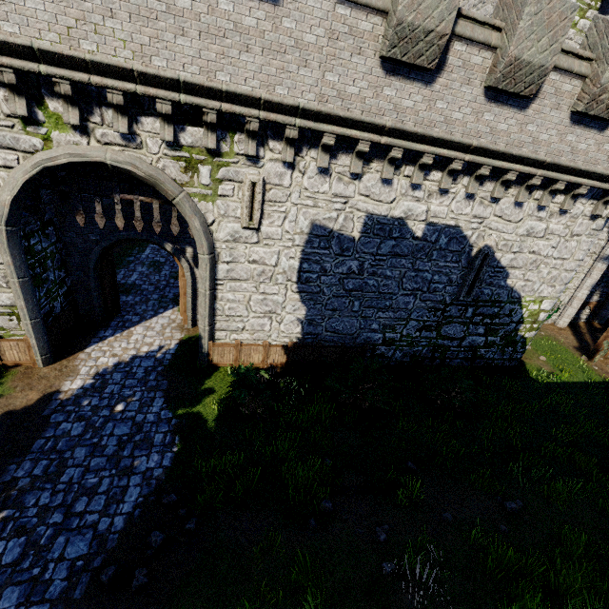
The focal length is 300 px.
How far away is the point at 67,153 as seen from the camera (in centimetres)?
717

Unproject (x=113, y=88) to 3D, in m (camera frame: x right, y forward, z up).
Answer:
(-4.15, 6.62, 4.69)

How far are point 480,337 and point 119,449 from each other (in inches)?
543

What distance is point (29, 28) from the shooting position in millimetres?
5883

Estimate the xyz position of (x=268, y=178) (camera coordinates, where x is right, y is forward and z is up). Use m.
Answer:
(-0.99, 8.48, 3.51)

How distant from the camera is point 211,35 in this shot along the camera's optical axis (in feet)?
21.1

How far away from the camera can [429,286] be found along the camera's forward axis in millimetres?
11438

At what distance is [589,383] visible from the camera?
46.9 feet

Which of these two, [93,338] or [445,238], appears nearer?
[445,238]

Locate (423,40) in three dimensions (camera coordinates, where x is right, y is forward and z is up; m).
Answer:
(2.68, 6.84, 5.93)

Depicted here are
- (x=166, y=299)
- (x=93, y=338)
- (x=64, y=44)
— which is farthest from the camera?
(x=166, y=299)

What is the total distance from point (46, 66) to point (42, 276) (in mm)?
5955

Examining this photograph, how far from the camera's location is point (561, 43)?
24.0 ft

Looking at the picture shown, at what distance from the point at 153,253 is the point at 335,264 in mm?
12472

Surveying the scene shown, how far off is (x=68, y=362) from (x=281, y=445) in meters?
7.66

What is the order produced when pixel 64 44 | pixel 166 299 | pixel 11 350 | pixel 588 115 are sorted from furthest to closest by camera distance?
pixel 166 299 → pixel 11 350 → pixel 588 115 → pixel 64 44

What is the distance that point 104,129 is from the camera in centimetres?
727

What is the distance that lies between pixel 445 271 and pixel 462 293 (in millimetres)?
1292

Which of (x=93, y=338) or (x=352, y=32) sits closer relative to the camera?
(x=352, y=32)

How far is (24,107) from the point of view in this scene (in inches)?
263

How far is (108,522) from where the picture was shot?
6.46 m

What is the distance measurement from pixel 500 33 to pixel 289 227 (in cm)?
704

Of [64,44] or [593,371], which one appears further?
[593,371]
